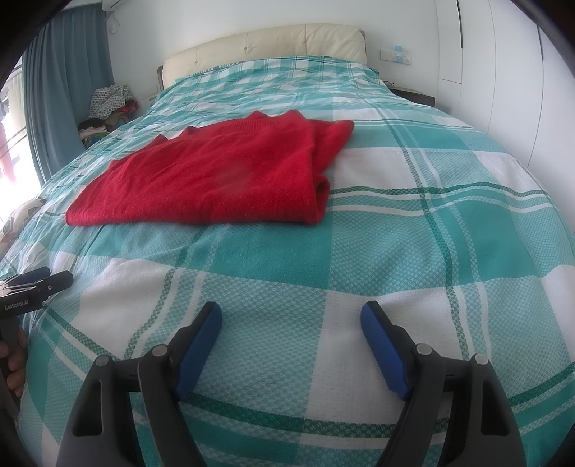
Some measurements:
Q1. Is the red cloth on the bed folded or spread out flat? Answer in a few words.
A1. Folded

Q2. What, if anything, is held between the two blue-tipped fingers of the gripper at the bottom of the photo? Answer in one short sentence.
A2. The gripper is not holding anything between its fingers.

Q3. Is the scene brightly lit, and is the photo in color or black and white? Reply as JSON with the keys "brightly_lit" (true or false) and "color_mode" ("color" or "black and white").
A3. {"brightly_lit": true, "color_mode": "color"}

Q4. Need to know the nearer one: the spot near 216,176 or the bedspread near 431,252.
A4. the bedspread

